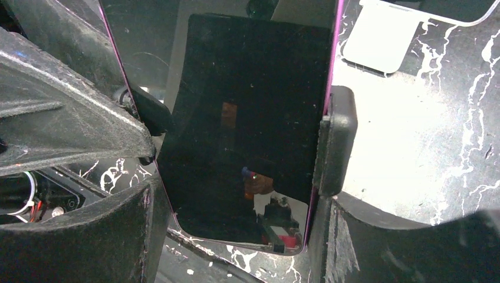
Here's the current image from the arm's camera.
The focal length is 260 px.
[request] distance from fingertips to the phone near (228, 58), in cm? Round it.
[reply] 8
